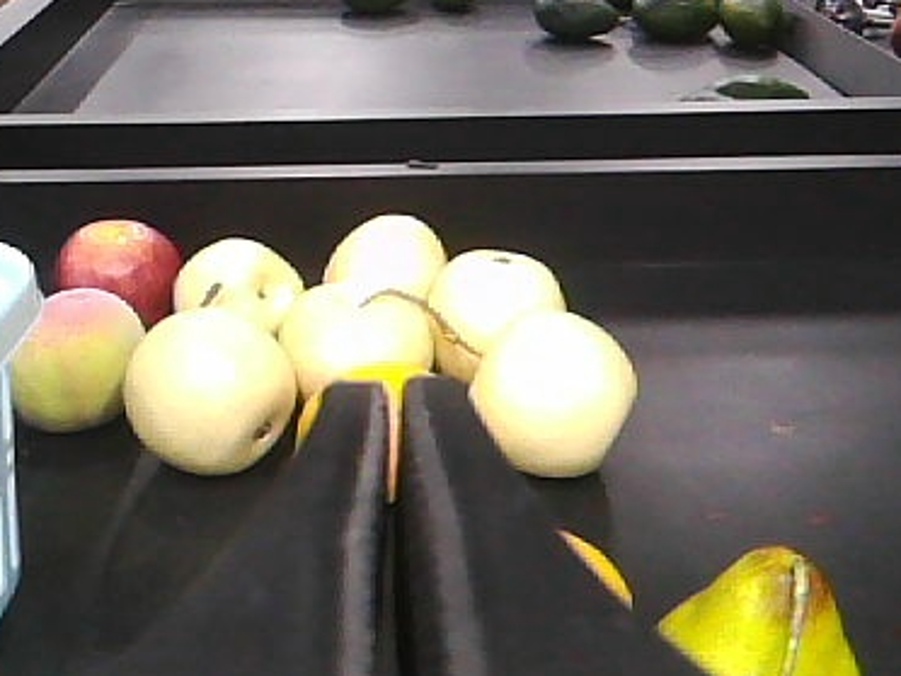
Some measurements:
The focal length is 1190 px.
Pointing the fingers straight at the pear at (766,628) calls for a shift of 12.9cm right and 21.4cm down.
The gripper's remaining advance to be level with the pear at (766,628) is 21.5cm.
